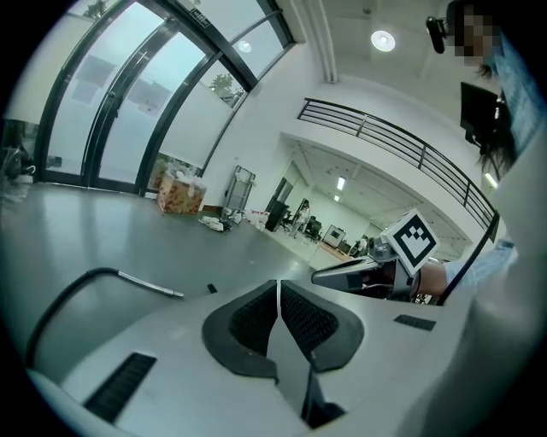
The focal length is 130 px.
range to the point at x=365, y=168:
2.70 metres.
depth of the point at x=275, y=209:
4.41 metres.
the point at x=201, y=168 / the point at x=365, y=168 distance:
3.61 metres.
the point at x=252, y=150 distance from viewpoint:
2.58 metres.
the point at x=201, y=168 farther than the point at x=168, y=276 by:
1.34 metres.
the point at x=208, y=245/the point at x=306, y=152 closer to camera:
The point at x=208, y=245.
